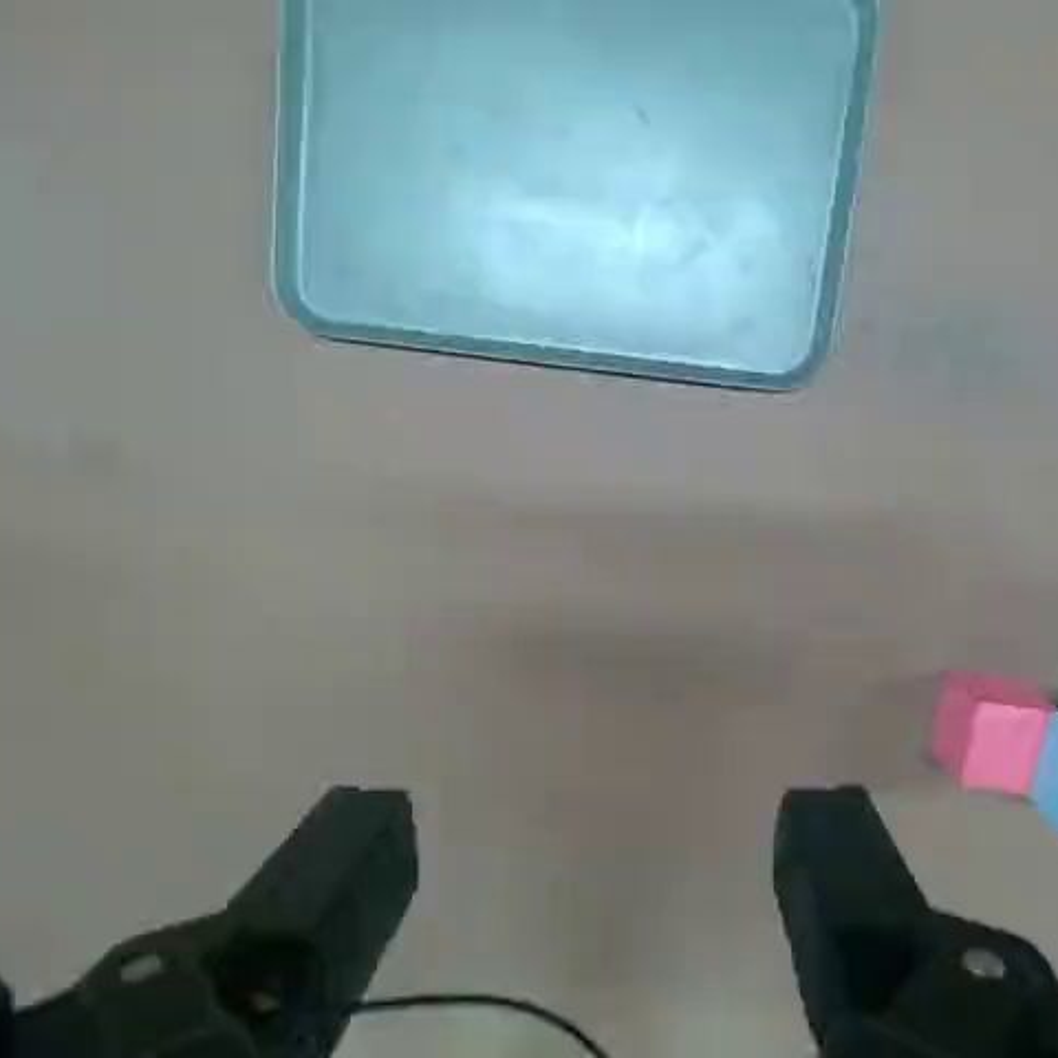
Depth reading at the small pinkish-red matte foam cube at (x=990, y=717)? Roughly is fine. around 543mm
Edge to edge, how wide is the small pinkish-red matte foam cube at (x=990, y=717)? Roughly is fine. around 69mm
